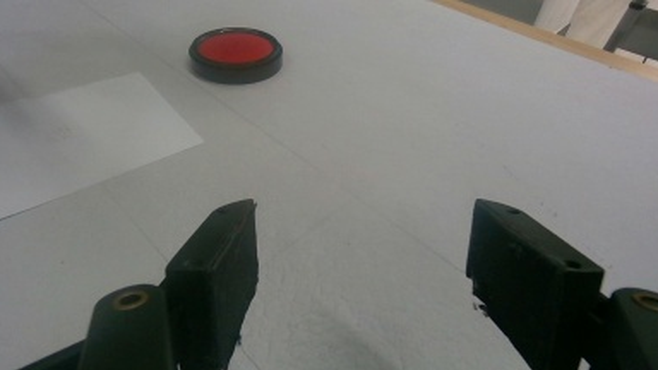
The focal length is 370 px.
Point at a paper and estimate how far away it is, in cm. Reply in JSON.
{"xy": [57, 141], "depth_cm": 21.1}
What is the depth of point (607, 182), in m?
0.22
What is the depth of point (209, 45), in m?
0.28
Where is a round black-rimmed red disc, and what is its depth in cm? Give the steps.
Location: (235, 55)
Endpoints: (191, 55), (281, 55)
Span in the image = 281 - 191 = 90 px
Real span ≈ 6.5 cm
Depth = focal length × real span / span in the image = 370 × 6.5 / 90 = 26.7 cm
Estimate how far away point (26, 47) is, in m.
0.28
